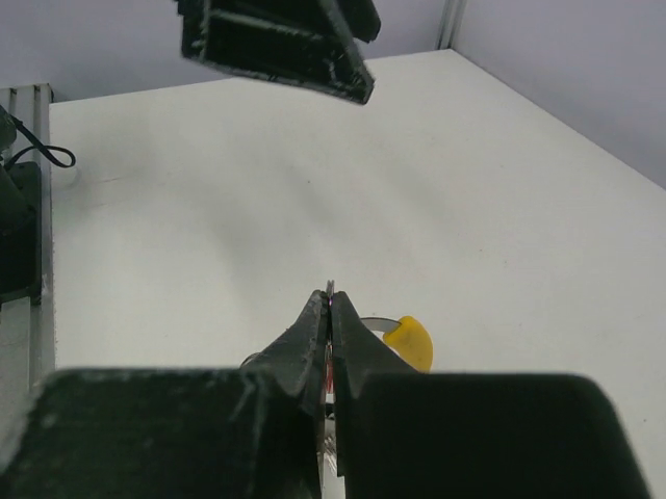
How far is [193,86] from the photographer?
2.048 feet

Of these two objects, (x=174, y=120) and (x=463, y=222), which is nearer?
(x=463, y=222)

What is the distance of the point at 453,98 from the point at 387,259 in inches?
15.00

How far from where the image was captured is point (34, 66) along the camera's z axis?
577 mm

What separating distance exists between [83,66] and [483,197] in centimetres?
60.6

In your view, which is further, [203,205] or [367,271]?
[203,205]

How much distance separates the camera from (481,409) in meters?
0.032

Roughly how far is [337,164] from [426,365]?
283 millimetres

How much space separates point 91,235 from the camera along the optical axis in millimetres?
405

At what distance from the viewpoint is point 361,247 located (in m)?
0.416

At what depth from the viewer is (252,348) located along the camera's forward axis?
1.088 ft

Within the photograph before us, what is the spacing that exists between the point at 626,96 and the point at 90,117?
0.737 meters

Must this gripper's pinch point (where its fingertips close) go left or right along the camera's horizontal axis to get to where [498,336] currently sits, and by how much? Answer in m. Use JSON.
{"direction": "right", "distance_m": 0.146}

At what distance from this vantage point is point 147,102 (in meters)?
0.585

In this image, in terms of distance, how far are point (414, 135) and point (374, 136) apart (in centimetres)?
5.8

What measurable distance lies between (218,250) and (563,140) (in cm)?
51.1

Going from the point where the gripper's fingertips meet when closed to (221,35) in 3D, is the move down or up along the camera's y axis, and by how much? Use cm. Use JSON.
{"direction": "up", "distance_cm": 11.2}

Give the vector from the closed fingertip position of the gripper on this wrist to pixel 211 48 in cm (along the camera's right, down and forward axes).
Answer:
(-5.2, -10.6, 2.4)

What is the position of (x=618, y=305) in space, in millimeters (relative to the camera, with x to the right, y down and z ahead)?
(273, 51, 385)

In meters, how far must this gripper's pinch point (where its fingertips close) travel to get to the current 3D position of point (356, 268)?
0.248

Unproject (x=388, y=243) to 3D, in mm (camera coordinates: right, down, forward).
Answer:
(56, -9, 423)

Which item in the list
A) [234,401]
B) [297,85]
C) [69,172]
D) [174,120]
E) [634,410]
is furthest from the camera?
[174,120]

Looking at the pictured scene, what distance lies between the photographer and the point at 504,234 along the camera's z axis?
17.41 inches

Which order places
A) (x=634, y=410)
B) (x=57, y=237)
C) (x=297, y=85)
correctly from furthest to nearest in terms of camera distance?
(x=57, y=237)
(x=634, y=410)
(x=297, y=85)

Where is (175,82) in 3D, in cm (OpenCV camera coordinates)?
(-26.6, -28.4, 67.1)

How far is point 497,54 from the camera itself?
2.384 feet

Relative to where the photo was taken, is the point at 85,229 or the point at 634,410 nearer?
the point at 634,410
